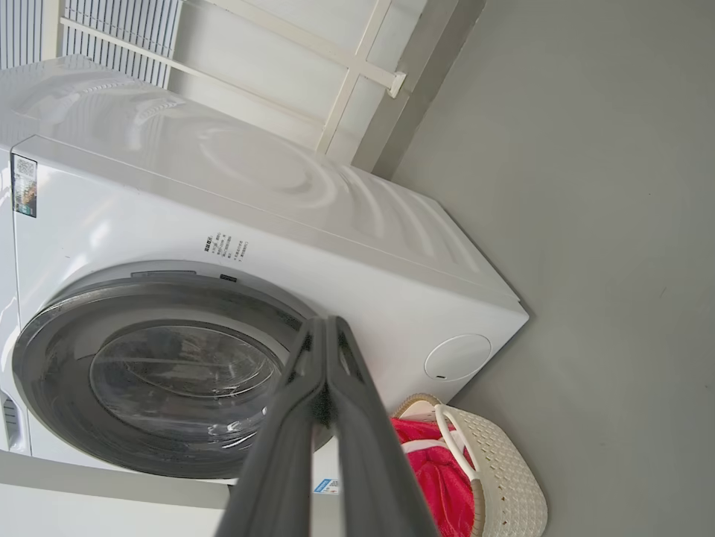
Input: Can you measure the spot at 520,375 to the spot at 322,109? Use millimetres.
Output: About 987 millimetres.
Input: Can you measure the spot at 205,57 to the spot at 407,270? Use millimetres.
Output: About 983 millimetres.
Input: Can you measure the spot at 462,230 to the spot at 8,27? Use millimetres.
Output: About 1319 millimetres.
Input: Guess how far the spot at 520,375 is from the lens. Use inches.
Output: About 22.5 inches.
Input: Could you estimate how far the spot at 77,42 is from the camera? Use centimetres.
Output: About 91.6 centimetres.
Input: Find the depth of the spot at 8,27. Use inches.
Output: About 33.8 inches.
